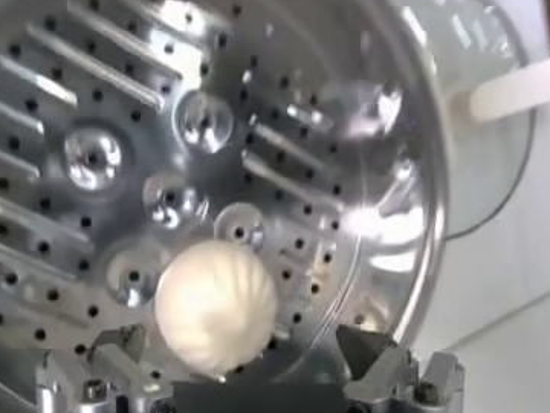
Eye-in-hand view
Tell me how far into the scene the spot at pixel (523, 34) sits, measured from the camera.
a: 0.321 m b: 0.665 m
b
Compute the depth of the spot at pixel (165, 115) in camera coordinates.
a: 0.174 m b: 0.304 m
b
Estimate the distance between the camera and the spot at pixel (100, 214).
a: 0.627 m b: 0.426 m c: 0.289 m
c
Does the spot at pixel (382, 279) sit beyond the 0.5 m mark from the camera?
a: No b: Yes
a
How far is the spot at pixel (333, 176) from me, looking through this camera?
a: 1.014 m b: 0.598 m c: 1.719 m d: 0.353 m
d
